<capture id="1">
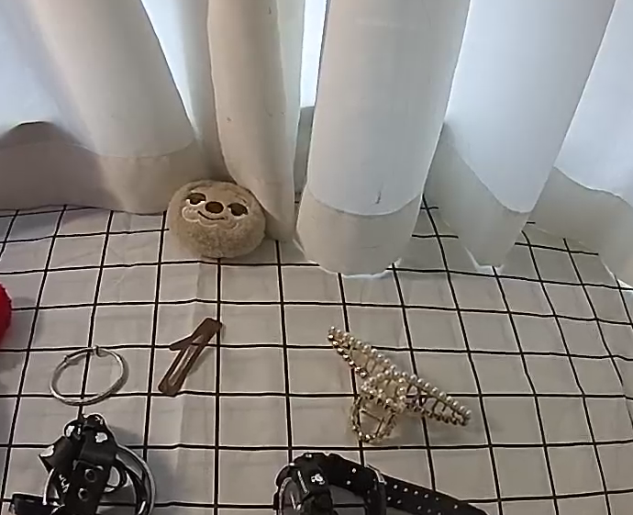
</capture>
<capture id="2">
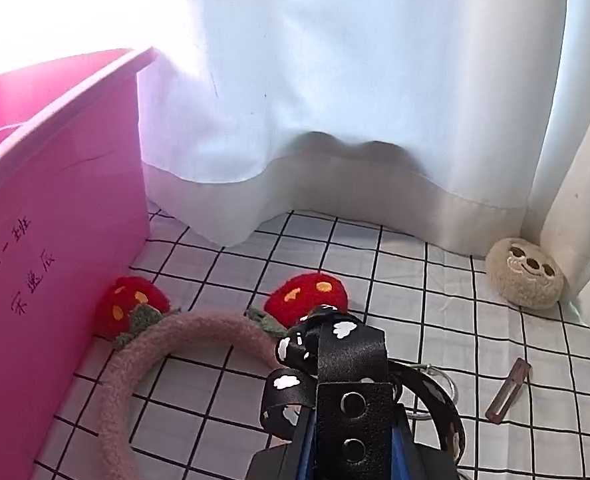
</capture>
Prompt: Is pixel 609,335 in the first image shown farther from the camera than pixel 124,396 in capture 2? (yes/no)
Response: Yes

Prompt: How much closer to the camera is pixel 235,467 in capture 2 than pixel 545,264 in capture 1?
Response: 27.5 centimeters

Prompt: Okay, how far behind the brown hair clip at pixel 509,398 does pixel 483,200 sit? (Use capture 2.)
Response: 6.9 centimeters

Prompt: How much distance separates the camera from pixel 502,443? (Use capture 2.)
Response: 23.5 centimeters

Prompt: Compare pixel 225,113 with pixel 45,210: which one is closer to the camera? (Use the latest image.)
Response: Pixel 45,210

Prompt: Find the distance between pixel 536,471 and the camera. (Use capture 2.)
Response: 21.6 centimeters

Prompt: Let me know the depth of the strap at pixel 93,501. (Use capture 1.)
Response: 28.8 centimeters

